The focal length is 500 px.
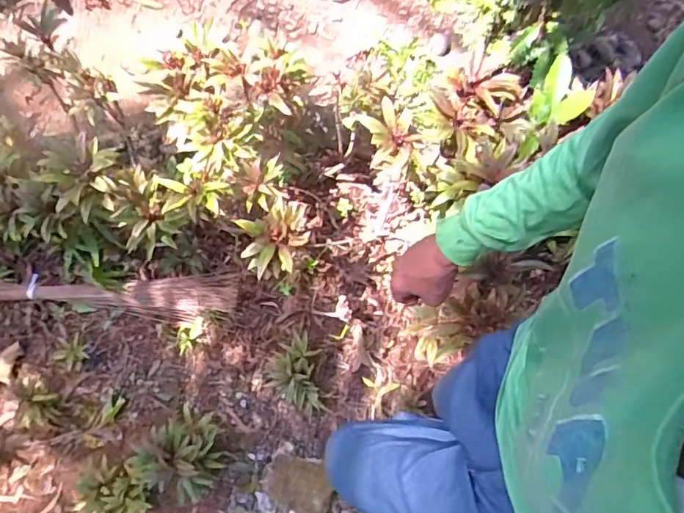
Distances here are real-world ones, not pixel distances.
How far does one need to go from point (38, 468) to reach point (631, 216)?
149.8cm

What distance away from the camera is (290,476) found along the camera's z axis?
3.914ft

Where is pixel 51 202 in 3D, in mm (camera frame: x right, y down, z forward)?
(-606, -114, 1009)

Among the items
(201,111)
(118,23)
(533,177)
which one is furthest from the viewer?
(118,23)

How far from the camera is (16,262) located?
4.578ft

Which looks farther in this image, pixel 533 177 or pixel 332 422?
pixel 332 422

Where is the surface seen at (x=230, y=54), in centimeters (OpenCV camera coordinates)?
(-23.7, -42.6, 103.0)

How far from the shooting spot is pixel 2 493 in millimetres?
1268

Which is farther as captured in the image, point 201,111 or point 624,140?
point 201,111

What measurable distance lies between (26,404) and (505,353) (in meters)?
1.176

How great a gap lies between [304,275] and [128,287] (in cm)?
48.7

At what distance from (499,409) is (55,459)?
48.45 inches

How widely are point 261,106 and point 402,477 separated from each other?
0.793 meters

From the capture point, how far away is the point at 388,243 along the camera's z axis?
1480 millimetres

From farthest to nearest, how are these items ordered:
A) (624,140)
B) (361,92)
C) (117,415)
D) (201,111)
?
(117,415) → (361,92) → (201,111) → (624,140)

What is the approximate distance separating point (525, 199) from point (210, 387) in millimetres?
1083

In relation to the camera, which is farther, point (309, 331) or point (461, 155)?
point (309, 331)

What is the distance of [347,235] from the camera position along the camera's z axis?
1492 mm

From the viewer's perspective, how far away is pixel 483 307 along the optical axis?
2.801 ft

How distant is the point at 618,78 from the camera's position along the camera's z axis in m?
1.103

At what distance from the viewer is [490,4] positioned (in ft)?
4.289

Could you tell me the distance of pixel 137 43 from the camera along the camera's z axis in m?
1.798

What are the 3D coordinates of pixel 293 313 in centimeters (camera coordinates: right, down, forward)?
(-14.0, 15.6, 140.3)
